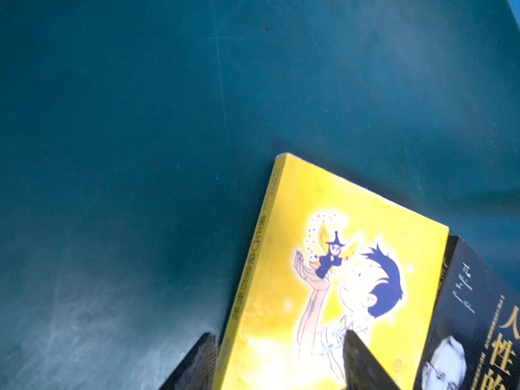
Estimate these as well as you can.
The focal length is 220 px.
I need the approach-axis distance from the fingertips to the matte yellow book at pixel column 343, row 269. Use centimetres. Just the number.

5.1

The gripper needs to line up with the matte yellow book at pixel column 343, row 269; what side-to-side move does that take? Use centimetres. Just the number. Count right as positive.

4.3

